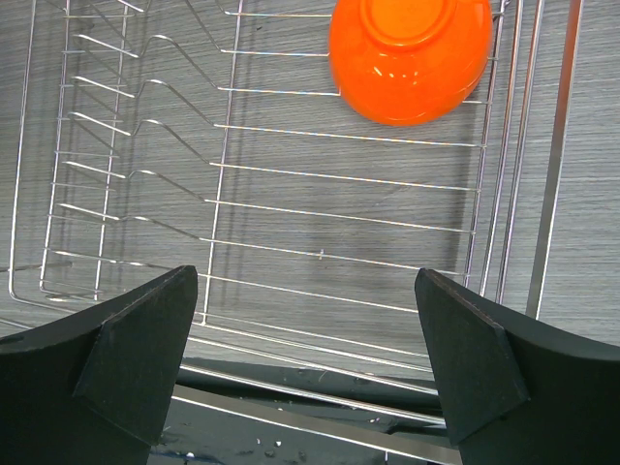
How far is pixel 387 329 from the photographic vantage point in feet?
0.972

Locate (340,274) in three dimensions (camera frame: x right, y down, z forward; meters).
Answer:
(0.023, 0.034, 0.305)

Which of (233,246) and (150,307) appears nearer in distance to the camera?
(150,307)

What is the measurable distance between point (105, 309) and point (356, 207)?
22.6 centimetres

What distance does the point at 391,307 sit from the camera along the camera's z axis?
0.951 ft

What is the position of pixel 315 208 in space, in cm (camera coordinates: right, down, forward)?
(0.3, -1.9, 30.9)

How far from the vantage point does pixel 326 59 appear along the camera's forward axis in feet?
0.999

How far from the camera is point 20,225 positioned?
0.382m

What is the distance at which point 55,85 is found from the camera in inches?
14.51

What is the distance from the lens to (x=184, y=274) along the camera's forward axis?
0.135 metres

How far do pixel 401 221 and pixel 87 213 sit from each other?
29.3 centimetres

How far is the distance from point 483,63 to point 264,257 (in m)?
0.211

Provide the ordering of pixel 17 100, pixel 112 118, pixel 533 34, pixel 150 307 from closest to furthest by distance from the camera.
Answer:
pixel 150 307, pixel 533 34, pixel 112 118, pixel 17 100

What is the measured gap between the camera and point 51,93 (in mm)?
370

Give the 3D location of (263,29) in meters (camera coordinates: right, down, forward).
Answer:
(-0.040, -0.170, 0.317)

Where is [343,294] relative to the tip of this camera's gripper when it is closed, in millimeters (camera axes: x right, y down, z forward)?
(28, 32, 155)

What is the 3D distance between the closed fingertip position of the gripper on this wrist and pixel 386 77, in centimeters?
14.3

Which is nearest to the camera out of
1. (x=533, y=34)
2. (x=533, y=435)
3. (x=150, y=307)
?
(x=533, y=435)

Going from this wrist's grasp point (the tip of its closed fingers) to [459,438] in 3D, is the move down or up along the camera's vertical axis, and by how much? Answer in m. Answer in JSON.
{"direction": "down", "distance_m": 0.039}

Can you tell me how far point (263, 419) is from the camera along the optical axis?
0.321 m

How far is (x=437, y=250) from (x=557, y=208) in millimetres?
87

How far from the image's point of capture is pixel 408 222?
0.291 m

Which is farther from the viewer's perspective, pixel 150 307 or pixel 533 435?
pixel 150 307

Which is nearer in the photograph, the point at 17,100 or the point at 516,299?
the point at 516,299

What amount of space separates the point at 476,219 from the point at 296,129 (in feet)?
0.513

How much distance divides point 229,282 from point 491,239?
213 mm

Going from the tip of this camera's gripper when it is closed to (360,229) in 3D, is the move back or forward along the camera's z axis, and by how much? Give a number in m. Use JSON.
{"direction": "forward", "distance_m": 0.151}
